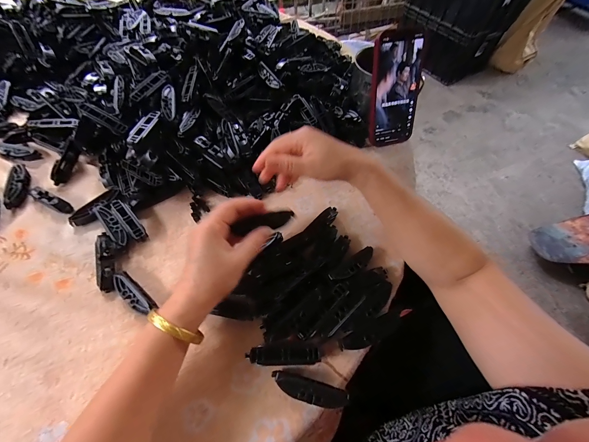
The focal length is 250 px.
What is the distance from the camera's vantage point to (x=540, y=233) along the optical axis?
1.11 meters

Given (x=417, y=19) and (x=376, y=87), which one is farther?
(x=417, y=19)

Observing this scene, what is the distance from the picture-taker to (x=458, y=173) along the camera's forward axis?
127.4cm

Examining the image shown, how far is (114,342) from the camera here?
0.951ft

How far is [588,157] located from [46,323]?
6.822 ft

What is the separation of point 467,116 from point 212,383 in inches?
62.93

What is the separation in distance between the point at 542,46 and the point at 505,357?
1.88m

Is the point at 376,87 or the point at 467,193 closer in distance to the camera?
the point at 376,87

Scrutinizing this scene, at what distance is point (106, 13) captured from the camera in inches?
20.73

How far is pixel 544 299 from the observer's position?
3.649 feet

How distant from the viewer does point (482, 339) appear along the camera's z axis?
0.29 meters

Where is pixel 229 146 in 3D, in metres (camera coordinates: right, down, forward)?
(-0.091, -0.105, 0.357)

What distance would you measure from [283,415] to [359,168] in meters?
0.27

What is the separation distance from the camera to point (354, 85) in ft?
1.42

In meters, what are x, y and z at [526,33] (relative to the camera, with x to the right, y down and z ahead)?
(0.936, -0.757, 1.023)

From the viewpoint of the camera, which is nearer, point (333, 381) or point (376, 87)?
point (333, 381)

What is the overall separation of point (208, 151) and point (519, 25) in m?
1.39

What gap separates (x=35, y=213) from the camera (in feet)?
1.22

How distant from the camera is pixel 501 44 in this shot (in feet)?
3.70

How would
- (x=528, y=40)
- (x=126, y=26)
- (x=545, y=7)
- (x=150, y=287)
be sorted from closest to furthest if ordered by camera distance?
(x=150, y=287) → (x=126, y=26) → (x=545, y=7) → (x=528, y=40)

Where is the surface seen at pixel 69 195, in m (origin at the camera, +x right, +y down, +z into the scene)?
(-0.344, -0.038, 0.387)

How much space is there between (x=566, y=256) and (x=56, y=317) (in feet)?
5.37

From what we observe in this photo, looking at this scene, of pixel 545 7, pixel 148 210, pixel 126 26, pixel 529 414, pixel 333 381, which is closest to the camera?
pixel 529 414
